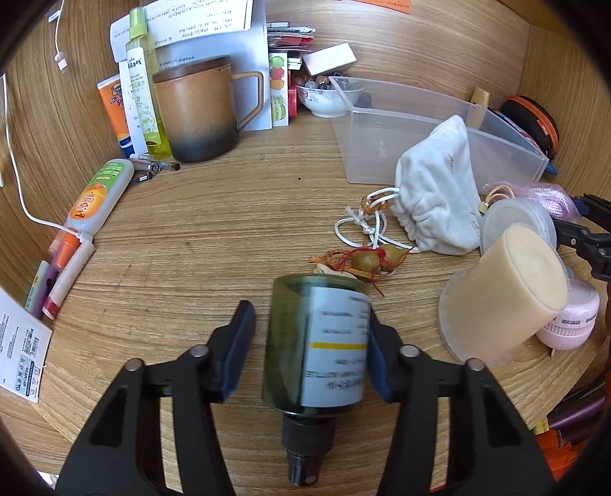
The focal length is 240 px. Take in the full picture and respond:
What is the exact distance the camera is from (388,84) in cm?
24.7

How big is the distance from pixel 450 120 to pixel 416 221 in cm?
9.2

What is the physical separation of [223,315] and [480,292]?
13.8 cm

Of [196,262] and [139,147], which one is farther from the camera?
[139,147]

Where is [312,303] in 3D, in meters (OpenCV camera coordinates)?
(0.002, 0.019, 0.079)

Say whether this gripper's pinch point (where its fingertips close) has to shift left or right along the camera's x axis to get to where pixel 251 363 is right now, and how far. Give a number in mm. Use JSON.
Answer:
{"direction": "left", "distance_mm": 28}

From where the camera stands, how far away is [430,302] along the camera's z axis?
0.432ft

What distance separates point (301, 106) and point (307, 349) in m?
0.38

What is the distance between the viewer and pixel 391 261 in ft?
0.45

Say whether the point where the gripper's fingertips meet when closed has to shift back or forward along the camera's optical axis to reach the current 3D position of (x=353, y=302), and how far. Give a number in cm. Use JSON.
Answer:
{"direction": "back", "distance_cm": 4.9}

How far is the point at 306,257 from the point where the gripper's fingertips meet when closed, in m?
0.04

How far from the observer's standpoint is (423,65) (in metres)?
0.30

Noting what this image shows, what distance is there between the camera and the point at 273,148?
0.25 meters

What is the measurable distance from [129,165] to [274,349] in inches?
10.60

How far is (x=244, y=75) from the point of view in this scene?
19.8 cm

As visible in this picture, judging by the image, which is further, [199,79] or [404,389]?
[199,79]

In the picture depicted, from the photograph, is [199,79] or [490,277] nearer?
[490,277]

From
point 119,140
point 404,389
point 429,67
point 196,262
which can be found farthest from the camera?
point 429,67

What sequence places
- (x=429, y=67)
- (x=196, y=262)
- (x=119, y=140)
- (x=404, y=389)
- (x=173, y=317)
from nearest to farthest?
(x=404, y=389)
(x=173, y=317)
(x=196, y=262)
(x=119, y=140)
(x=429, y=67)

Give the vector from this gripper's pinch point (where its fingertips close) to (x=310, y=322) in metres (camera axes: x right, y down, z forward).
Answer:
(0.002, -0.009, -0.054)

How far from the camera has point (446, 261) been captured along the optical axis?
0.499 feet

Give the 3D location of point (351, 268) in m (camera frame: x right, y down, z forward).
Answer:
(0.026, 0.012, 0.131)

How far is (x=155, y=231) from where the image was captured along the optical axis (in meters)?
0.17

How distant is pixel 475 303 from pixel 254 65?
0.31 meters

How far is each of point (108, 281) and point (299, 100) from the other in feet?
1.16

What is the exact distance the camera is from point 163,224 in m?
0.17

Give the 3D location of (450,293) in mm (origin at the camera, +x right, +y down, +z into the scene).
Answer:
(90, 29, 124)
